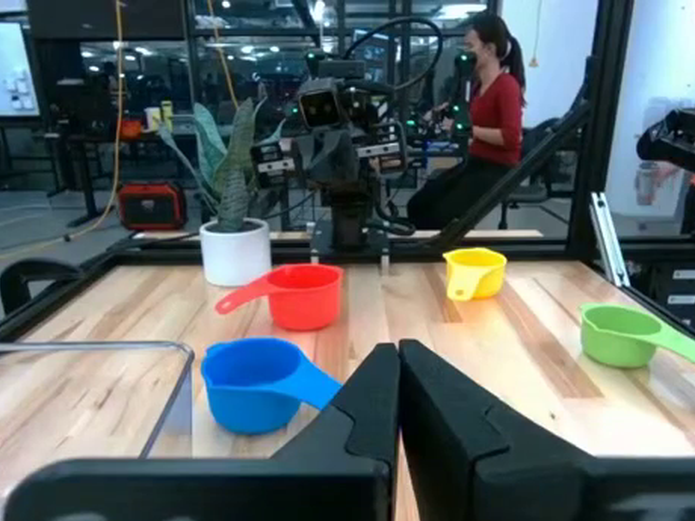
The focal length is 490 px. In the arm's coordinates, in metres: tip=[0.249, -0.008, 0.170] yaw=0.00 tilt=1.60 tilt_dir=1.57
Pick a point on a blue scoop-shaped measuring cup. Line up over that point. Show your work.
Blue scoop-shaped measuring cup: pixel (260, 360)
Spot straight below the gripper: below the picture
Error right in the picture ≈ -0.084 m
Error up in the picture ≈ 0.258 m
Picture right, in the arm's axes = (cos(yaw), sin(yaw)) = (cos(0.00), sin(0.00)) = (1.000, 0.000)
Picture up, in the arm's axes = (-sin(yaw), cos(yaw)) = (0.000, 1.000)
Move = error right * picture right + error up * picture up = -0.084 * (1.000, 0.000) + 0.258 * (0.000, 1.000) = (-0.084, 0.258) m
Goal = tip + move = (0.249, -0.008) + (-0.084, 0.258) = (0.165, 0.250) m
Length of the move = sqrt((-0.084)^2 + 0.258^2) = 0.271 m
Lined up before moving (within 0.02 m)? 0.271 >= 0.02, so no
